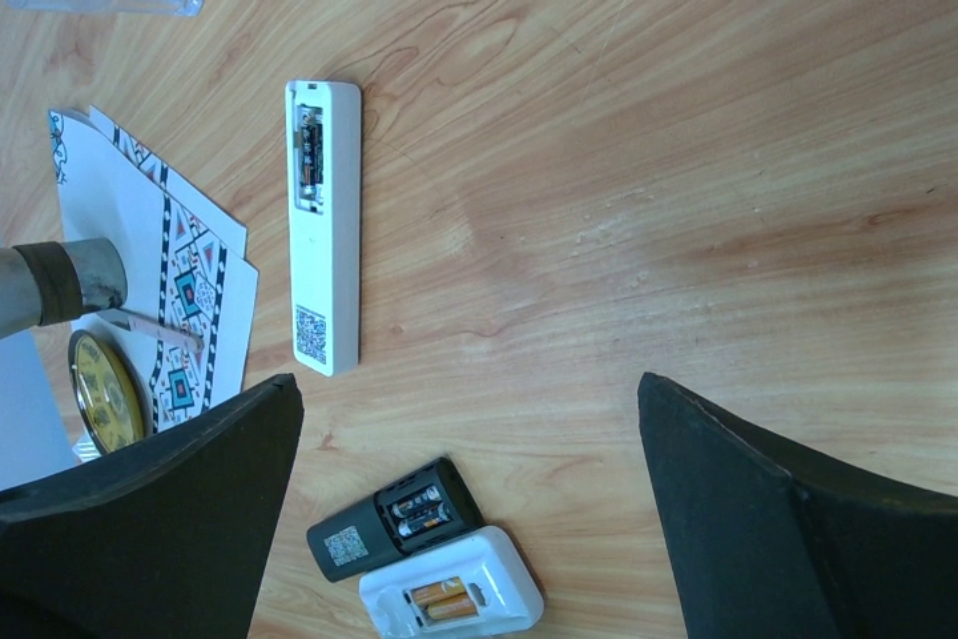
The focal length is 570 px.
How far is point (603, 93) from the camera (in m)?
0.20
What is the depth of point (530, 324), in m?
0.24
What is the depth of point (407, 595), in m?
0.31
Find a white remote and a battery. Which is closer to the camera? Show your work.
White remote: at (323, 103), depth ≈ 26.1 cm
Battery: at (410, 505), depth ≈ 30.4 cm
Compare the depths: 26.1 < 30.4
Closer to the camera: white remote
